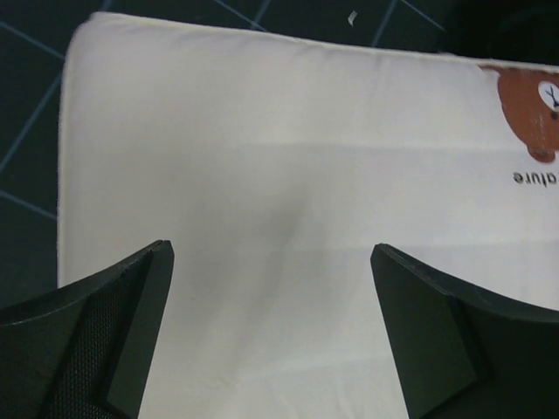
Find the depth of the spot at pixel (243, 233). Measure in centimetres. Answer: Approximately 21.1 cm.
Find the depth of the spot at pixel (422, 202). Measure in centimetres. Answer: Approximately 22.8 cm.
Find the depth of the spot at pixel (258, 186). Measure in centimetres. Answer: Approximately 21.4 cm.
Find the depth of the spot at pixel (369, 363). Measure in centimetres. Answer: Approximately 21.5 cm.
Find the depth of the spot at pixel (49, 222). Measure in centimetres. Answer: Approximately 24.5 cm.
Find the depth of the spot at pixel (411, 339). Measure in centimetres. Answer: Approximately 10.9 cm.
